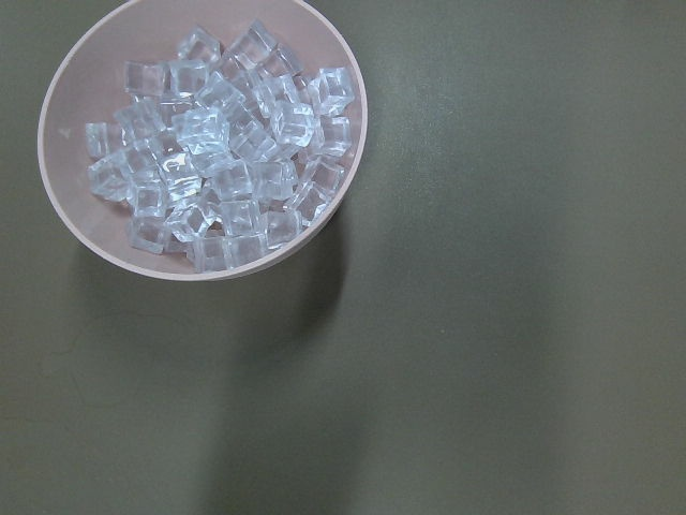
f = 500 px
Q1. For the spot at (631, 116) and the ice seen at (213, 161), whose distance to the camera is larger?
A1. spot at (631, 116)

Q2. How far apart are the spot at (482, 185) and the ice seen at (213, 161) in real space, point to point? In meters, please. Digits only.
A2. 0.201

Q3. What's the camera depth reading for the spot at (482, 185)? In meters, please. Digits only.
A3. 0.383

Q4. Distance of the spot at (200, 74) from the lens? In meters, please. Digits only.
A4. 0.346

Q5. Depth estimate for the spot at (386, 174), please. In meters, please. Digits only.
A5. 0.388

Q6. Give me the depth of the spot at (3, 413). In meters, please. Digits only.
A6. 0.356

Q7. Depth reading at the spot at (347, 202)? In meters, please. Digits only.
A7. 0.383

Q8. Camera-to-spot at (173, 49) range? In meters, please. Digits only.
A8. 0.355

